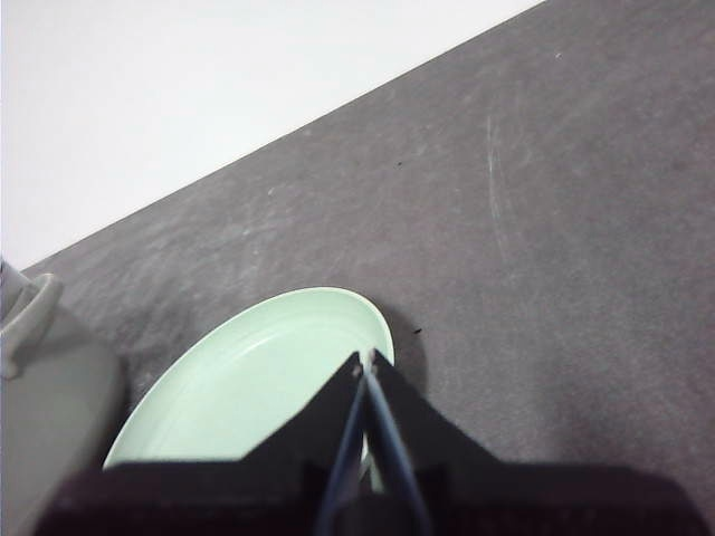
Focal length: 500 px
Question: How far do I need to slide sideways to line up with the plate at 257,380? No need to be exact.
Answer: Left by 0.07m

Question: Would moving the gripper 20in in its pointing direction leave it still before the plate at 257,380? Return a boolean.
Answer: False

